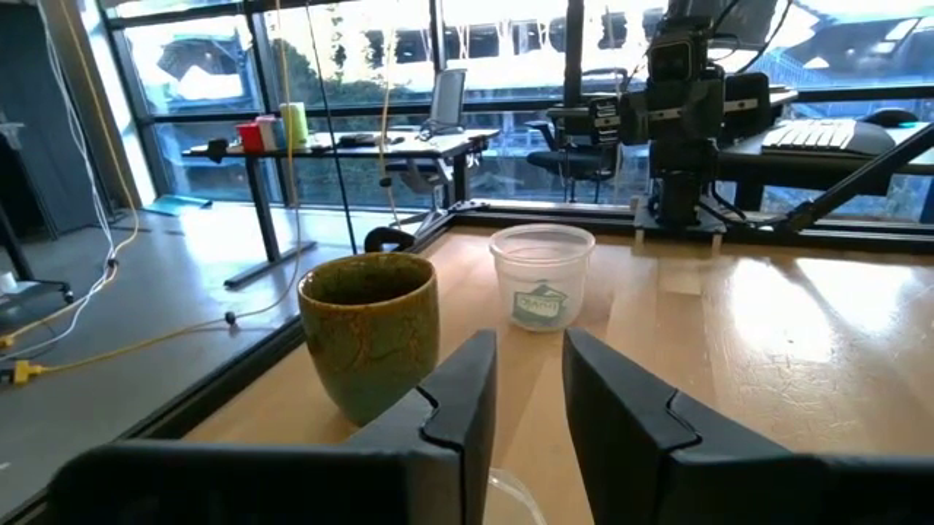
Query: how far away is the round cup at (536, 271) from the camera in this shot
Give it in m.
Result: I'd estimate 0.44 m.
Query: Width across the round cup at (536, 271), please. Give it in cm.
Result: Close to 8 cm.
